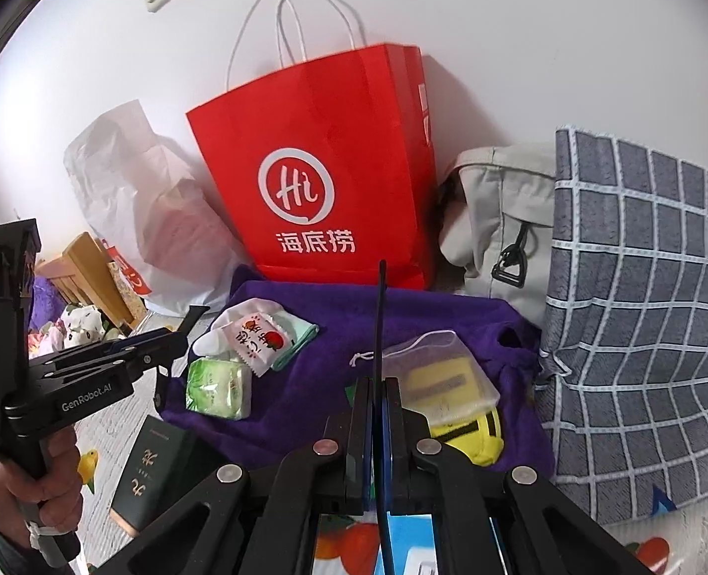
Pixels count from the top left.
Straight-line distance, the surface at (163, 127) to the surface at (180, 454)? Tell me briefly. A string stretched from the surface at (163, 127) to the surface at (180, 454) would measure 0.494 meters.
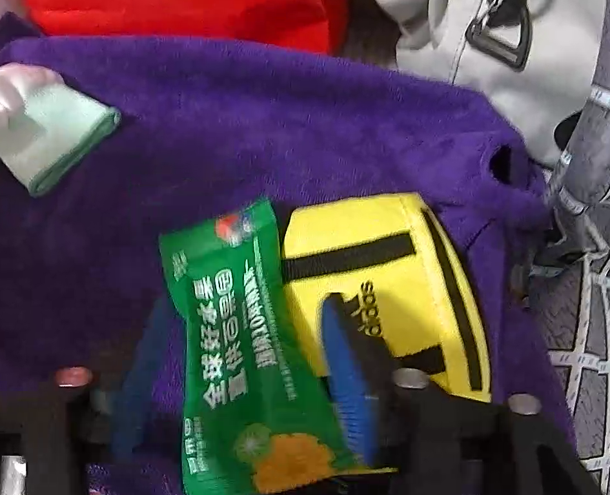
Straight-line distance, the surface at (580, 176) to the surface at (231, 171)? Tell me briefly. A string stretched from the surface at (580, 176) to the surface at (231, 171) would measure 0.161 meters.
